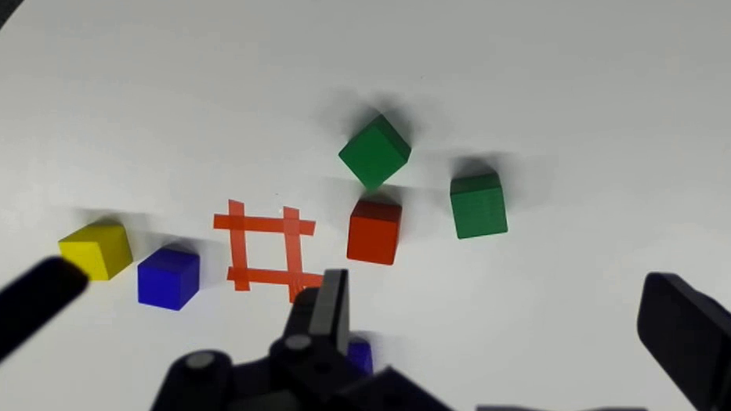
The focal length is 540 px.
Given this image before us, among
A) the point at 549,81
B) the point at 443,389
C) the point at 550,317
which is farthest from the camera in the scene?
the point at 443,389

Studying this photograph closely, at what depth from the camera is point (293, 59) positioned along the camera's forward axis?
1.800 feet

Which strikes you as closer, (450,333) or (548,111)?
(548,111)

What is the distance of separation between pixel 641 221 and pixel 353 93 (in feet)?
1.06

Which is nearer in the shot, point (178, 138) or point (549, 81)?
point (549, 81)

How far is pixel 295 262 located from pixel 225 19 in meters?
0.27

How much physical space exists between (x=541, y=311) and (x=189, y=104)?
44.7 centimetres

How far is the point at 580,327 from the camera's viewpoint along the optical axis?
1.944 ft

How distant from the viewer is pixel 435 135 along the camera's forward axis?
0.55 meters

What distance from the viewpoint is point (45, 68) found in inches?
23.51

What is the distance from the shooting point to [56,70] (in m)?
0.60

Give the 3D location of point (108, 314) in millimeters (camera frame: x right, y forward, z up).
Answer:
(-327, 695, -140)

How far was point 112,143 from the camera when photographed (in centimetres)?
61.4

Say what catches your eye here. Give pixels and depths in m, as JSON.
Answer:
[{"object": "red cube", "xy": [373, 231], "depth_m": 0.540}, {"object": "blue cube", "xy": [168, 278], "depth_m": 0.600}, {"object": "yellow cube", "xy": [95, 249], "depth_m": 0.605}]

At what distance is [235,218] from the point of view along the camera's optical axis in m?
0.62

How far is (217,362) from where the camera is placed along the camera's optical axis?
0.359 ft

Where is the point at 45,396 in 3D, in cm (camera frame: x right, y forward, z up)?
(-44.6, 75.9, -26.7)
